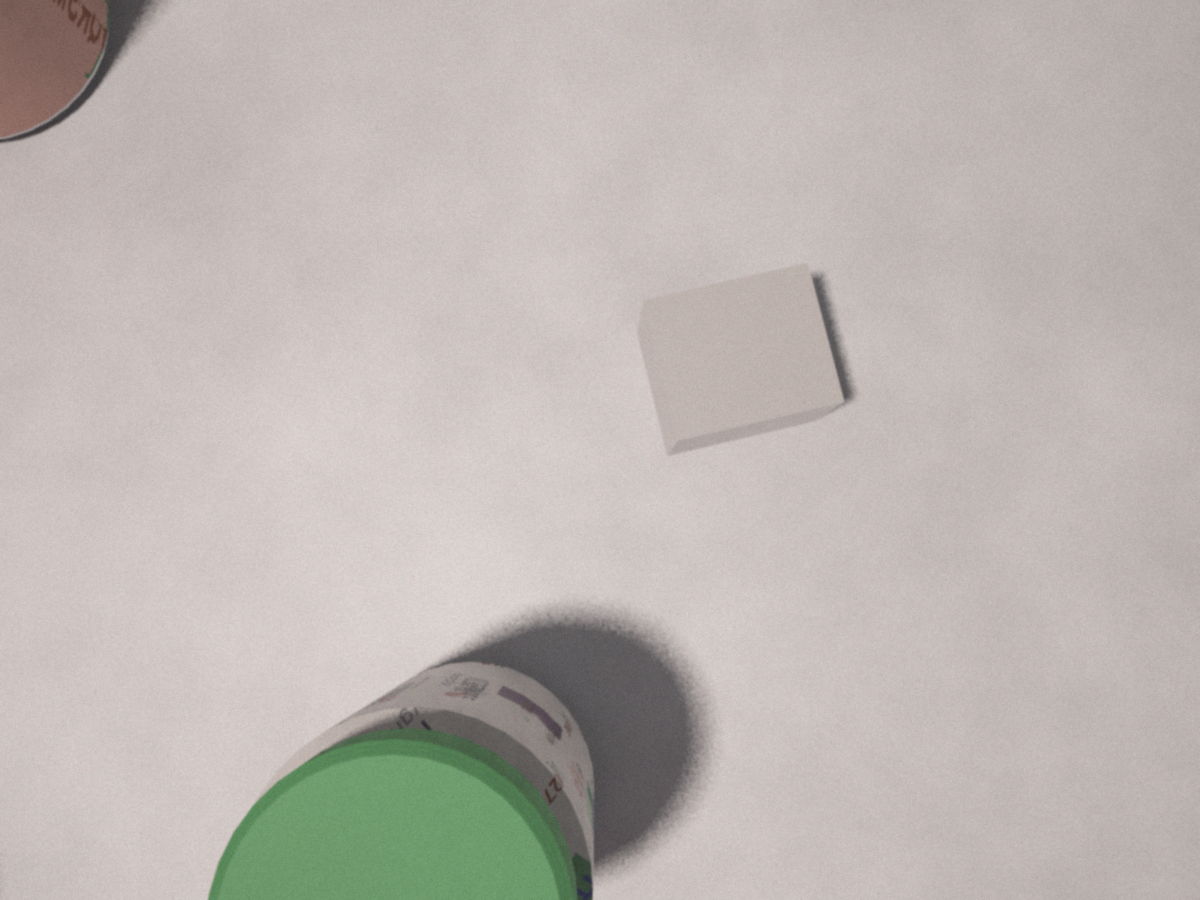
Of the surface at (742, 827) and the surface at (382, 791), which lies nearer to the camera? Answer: the surface at (382, 791)
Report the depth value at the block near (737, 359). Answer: 24.1 centimeters
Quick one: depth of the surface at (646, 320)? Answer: 24.5 centimeters
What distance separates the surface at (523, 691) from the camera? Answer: 23.4 centimeters
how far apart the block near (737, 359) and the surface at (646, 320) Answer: 2.3 centimeters
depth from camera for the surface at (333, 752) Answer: 16.2 centimeters
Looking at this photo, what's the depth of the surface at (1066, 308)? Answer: 27.8 centimeters
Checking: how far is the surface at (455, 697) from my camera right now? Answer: 19.7 centimeters
